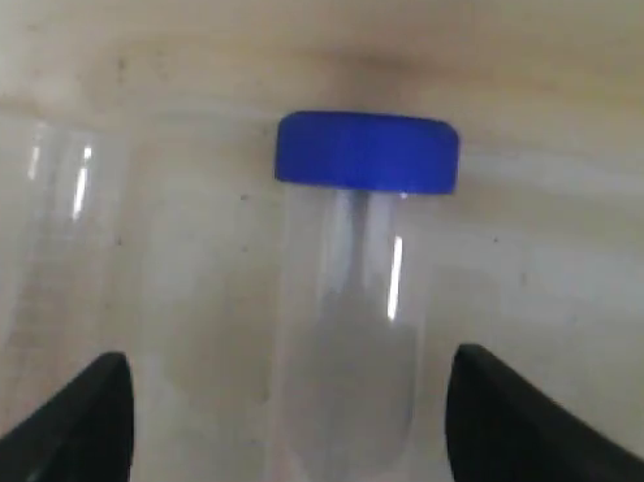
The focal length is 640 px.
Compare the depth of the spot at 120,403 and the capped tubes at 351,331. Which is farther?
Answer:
The capped tubes at 351,331.
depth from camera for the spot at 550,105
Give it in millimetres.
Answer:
139 millimetres.
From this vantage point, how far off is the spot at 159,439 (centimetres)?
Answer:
14.7 centimetres.
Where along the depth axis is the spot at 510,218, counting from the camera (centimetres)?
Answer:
14.1 centimetres.
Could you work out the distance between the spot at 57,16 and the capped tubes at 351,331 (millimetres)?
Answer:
95 millimetres.
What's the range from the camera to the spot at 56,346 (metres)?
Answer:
0.146 metres.
